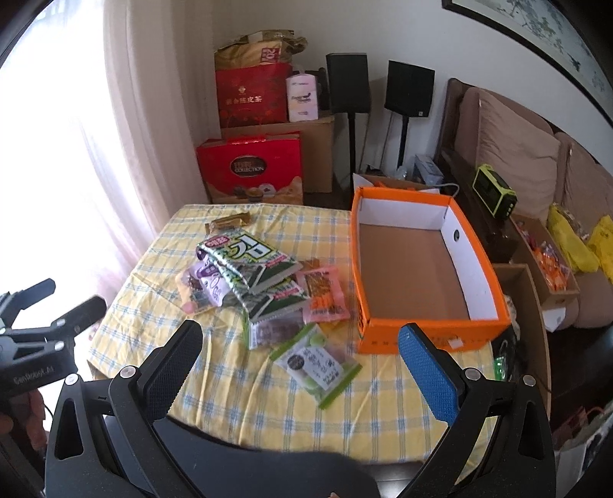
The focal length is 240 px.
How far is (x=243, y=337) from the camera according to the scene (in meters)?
0.27

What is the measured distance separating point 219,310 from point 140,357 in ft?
0.45

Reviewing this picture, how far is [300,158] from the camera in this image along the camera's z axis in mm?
648

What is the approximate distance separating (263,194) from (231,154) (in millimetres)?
169

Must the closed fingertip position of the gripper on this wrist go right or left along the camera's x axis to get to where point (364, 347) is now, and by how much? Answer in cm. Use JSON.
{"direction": "right", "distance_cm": 6.7}

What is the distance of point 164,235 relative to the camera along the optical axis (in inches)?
17.11

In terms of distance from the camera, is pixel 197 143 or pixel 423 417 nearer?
pixel 423 417

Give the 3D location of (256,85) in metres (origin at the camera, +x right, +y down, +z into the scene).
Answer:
(-0.135, -0.518, 0.578)

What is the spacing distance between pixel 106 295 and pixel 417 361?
68.3 centimetres

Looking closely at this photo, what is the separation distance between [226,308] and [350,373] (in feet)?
0.59

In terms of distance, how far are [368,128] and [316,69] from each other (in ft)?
1.18

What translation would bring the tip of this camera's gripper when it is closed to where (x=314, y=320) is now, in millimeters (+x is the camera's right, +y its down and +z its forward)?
(15, 38, 131)

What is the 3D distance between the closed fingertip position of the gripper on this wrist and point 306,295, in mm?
141

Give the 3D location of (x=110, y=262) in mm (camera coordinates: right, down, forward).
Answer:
(-478, 18, 452)

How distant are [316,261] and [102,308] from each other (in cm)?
27.5

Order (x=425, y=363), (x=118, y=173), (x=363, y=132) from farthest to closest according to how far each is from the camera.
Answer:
(x=363, y=132), (x=118, y=173), (x=425, y=363)

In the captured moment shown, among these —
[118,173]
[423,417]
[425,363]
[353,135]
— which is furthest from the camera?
[353,135]

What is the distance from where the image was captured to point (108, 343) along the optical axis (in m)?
0.26

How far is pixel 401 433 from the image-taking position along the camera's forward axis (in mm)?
175

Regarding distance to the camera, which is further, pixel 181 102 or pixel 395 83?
pixel 395 83

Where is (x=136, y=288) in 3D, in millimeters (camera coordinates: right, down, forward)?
(-284, 58, 335)

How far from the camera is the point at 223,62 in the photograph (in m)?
0.53

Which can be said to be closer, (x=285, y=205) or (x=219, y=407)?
(x=219, y=407)

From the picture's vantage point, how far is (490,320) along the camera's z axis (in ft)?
0.60

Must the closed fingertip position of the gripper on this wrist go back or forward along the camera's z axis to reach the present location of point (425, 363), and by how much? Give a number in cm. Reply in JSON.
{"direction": "back", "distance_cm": 5.6}

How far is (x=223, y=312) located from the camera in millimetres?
298

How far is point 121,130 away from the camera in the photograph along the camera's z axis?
0.986ft
